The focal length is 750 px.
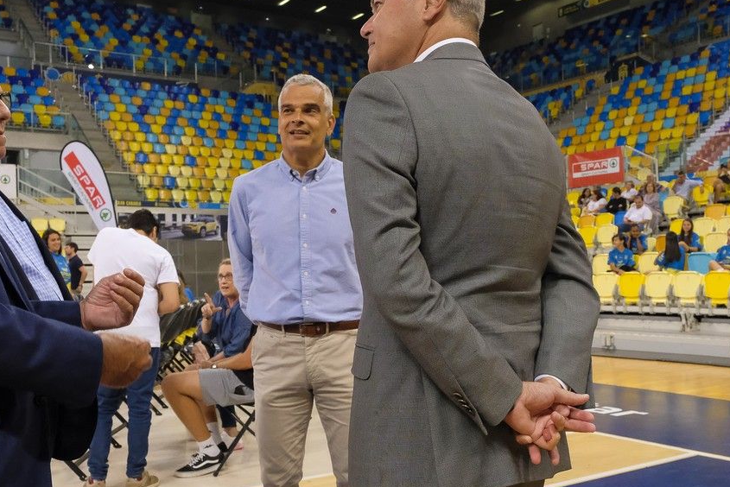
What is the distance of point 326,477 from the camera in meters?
4.26

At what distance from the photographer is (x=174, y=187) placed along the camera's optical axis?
49.4 ft

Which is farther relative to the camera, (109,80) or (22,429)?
(109,80)

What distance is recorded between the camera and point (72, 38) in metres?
19.3

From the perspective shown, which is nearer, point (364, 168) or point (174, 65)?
point (364, 168)

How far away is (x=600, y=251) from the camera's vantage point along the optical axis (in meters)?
11.9

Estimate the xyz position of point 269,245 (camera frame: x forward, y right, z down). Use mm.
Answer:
(2641, -334, 9)

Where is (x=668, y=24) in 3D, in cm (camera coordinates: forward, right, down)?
(1932, 766, -551)

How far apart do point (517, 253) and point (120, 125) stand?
17110 mm

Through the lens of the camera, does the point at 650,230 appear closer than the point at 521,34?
Yes

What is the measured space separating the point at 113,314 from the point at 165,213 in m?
12.9

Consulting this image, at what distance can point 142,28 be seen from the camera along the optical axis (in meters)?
20.6

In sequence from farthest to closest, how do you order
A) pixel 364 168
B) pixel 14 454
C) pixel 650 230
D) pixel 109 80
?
pixel 109 80, pixel 650 230, pixel 364 168, pixel 14 454

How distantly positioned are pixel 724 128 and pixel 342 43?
1298 centimetres

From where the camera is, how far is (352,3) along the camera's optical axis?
70.3 ft

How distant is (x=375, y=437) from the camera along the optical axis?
1.35m

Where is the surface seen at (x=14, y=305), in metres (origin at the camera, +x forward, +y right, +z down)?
(1.18, -0.55, 0.10)

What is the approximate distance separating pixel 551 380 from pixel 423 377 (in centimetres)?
24

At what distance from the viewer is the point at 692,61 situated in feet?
57.7

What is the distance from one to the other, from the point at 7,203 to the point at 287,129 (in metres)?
1.11

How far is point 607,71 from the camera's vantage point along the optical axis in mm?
19769

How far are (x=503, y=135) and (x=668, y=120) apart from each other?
1662cm

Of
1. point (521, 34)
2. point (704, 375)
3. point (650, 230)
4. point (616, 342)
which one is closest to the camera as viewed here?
point (704, 375)
